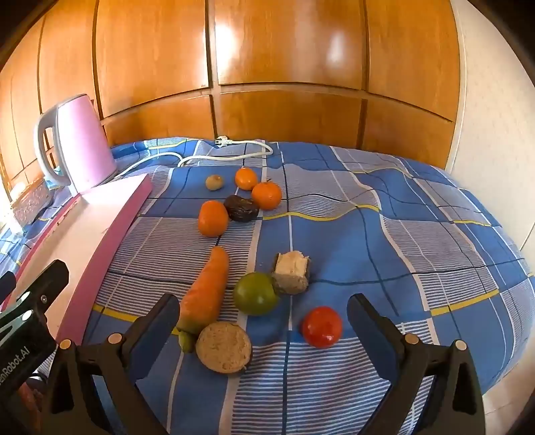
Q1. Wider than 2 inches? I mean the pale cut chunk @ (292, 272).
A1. No

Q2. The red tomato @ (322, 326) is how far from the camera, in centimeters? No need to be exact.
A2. Its depth is about 12 centimeters.

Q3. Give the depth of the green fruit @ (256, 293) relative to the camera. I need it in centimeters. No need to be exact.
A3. I'd say 14 centimeters.

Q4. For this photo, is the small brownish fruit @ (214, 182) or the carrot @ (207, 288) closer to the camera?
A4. The carrot, I think.

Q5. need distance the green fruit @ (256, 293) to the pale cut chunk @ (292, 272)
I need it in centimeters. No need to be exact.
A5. Just about 3 centimeters.

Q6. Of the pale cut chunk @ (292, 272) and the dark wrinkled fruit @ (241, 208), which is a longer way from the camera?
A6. That would be the dark wrinkled fruit.

